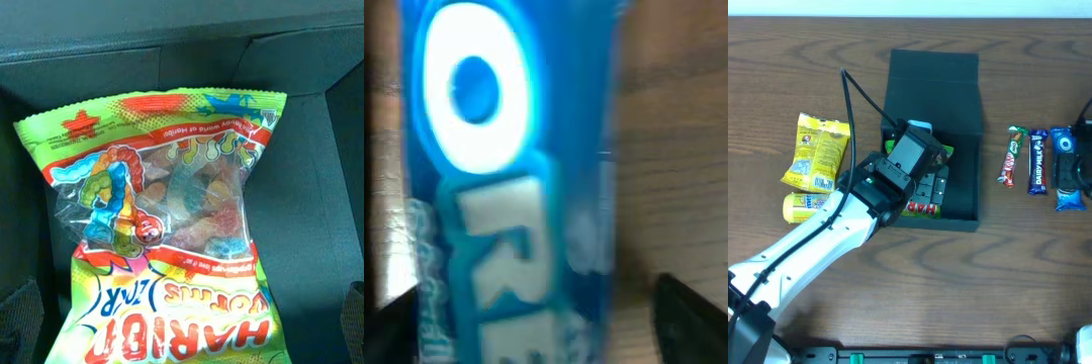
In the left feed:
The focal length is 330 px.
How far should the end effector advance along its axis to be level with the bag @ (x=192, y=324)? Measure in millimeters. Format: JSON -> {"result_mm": 44}
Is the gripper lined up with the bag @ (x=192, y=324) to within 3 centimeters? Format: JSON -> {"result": false}
